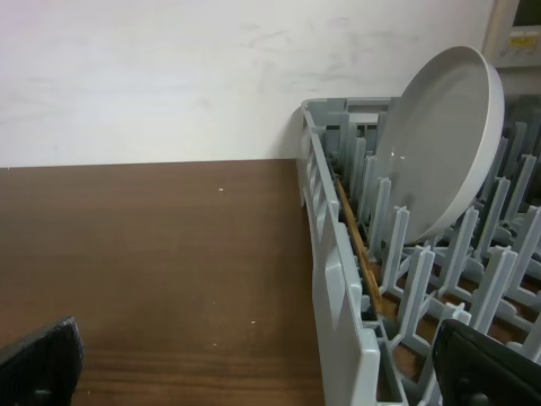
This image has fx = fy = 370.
**Question:** sideways move needed to align with the white plate at 442,130, in inches?
**Answer:** right by 7.1

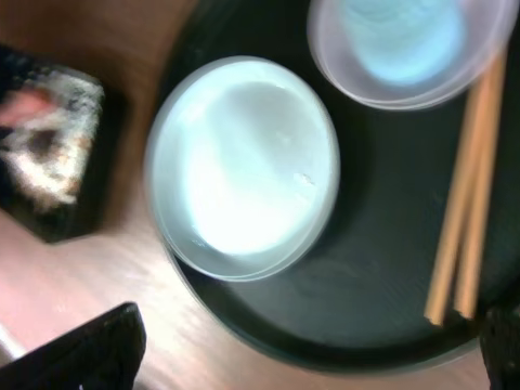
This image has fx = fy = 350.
**Question:** sideways move needed to align with the small round white dish at 242,163, in inches?
**Answer:** left by 2.4

